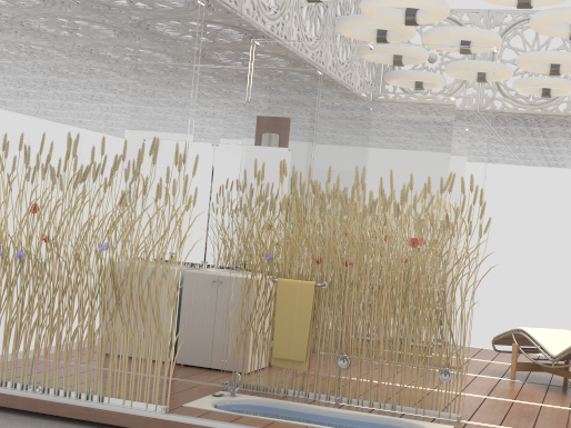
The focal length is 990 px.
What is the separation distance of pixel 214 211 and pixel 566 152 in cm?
868

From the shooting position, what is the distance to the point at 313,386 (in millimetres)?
7134

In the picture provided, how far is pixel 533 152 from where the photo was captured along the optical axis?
53.1ft

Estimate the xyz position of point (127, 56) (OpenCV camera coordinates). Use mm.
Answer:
(-1008, -1003, 6298)

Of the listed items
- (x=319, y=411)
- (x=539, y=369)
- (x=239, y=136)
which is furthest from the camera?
(x=539, y=369)

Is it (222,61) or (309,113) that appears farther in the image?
(222,61)

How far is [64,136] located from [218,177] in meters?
2.49

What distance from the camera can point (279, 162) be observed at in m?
7.28

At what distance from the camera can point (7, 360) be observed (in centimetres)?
648

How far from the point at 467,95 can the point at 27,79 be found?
9.81 feet

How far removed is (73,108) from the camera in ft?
21.0

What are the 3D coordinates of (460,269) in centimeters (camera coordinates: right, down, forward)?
(122, 39, 685)

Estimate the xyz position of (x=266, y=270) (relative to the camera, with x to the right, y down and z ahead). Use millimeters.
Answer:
(-144, 420, 7279)

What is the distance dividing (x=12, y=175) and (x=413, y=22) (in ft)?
11.6

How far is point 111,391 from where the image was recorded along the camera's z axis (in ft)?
20.5

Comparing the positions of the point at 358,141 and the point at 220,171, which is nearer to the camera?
the point at 358,141

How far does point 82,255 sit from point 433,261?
242 centimetres

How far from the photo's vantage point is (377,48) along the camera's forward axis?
709 cm

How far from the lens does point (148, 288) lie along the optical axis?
244 inches

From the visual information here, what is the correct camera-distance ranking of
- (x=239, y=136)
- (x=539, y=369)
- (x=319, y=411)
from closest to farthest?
(x=319, y=411)
(x=239, y=136)
(x=539, y=369)

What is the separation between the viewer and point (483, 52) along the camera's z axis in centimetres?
686

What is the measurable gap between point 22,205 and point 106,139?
2.41 feet
